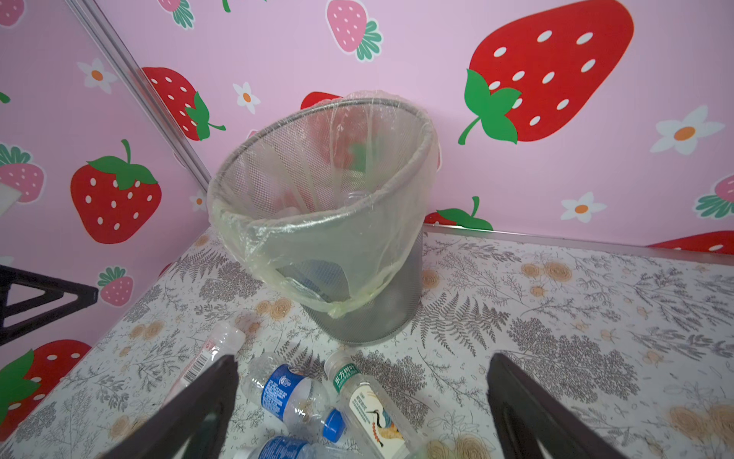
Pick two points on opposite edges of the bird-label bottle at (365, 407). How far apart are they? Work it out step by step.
Physical span: about 5.7 cm
Endpoints: (346, 421), (387, 393)
Apparent span = sqrt((387 - 346)^2 + (421 - 393)^2) = 50 px
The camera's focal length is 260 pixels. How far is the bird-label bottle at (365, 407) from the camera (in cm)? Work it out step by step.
Depth = focal length * physical span / apparent span = 260 * 5.7 / 50 = 29.6 cm
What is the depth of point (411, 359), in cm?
39.3
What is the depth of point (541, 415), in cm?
6.7
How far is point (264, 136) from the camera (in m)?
0.381
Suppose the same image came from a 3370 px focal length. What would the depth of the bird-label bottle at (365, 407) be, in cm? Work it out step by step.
Depth = focal length * physical span / apparent span = 3370 * 5.7 / 50 = 384.2 cm
